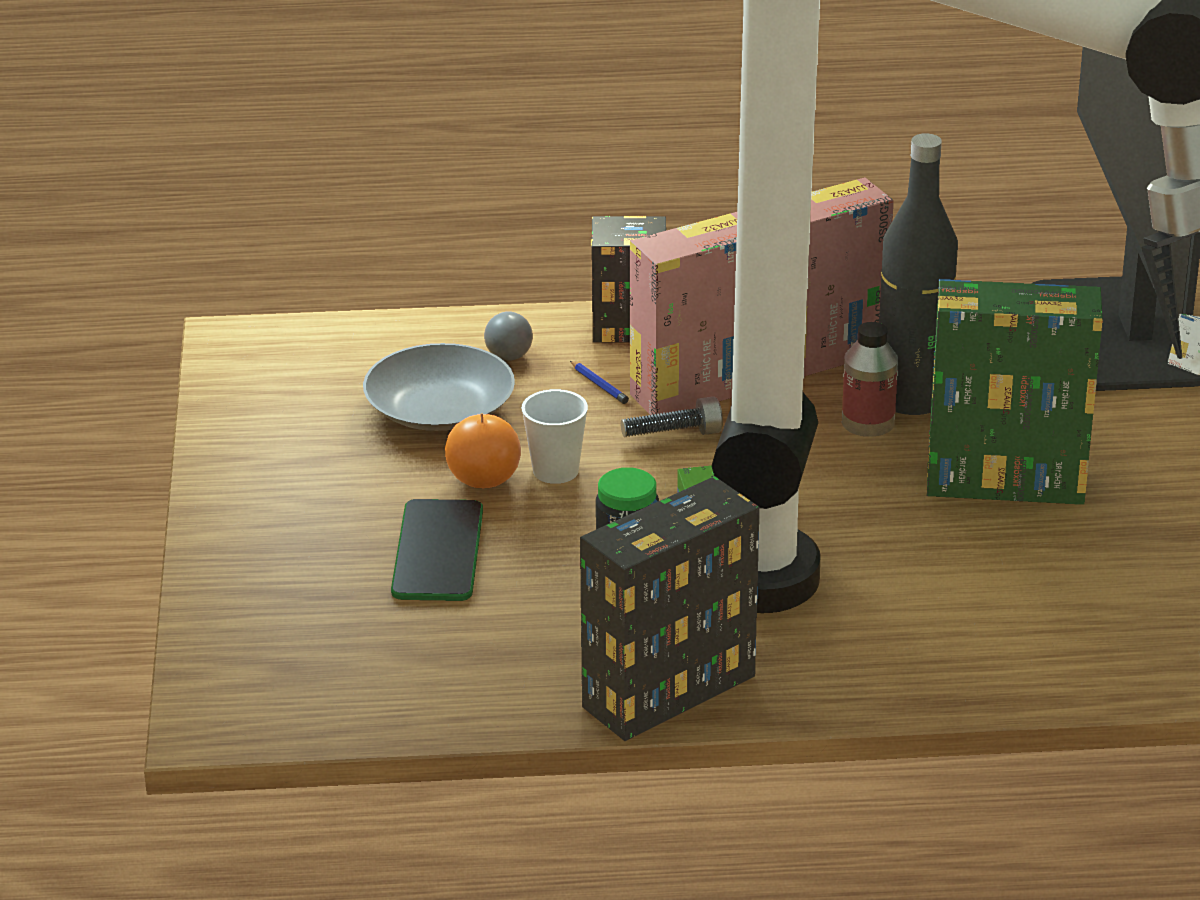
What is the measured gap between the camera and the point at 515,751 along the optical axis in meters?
2.74

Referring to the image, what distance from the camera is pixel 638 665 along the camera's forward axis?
8.891ft

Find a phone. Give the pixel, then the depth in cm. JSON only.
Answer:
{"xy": [437, 550], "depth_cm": 298.0}

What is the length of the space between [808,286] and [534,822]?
81.1cm

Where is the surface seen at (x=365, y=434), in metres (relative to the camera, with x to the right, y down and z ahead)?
(-0.242, -0.016, 3.166)

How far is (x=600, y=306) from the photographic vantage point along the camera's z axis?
3.29 metres

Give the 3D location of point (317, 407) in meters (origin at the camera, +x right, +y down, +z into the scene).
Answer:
(-0.295, -0.044, 3.210)

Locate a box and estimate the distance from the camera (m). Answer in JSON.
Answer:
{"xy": [668, 607], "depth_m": 2.700}

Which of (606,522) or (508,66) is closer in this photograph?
(606,522)

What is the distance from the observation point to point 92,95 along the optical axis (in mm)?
5215

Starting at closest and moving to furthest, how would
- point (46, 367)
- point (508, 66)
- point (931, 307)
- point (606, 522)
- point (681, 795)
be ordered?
1. point (606, 522)
2. point (931, 307)
3. point (681, 795)
4. point (46, 367)
5. point (508, 66)

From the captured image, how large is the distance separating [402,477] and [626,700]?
0.48 m

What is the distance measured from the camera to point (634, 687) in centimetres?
272.0

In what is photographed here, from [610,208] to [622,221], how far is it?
159.0cm

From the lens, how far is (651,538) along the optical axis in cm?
267.8

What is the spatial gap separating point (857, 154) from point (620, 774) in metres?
1.63

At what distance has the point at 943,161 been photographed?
4998 mm

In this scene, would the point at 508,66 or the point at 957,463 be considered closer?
the point at 957,463

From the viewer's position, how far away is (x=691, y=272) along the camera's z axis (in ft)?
10.20
